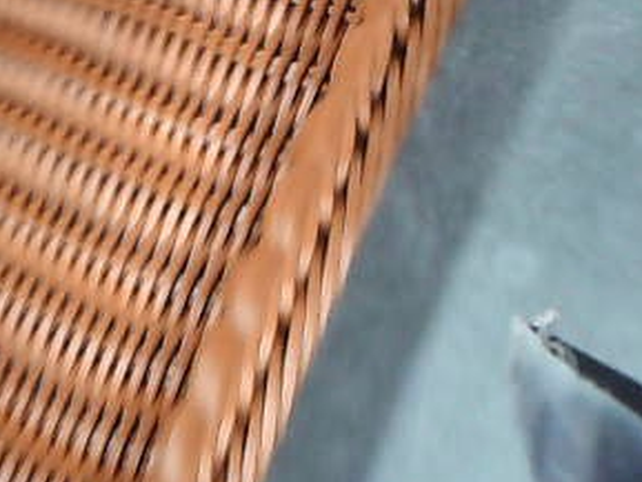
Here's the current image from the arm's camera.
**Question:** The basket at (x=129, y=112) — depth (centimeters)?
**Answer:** 27.7 centimeters

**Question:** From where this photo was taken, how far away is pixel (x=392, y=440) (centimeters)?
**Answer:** 27.0 centimeters

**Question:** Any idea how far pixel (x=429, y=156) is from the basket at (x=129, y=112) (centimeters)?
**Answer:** 8.4 centimeters

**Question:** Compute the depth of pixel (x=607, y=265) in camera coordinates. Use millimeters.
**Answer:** 263 millimeters

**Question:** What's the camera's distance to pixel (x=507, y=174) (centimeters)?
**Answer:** 26.9 centimeters

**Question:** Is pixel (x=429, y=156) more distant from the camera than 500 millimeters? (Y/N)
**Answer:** N

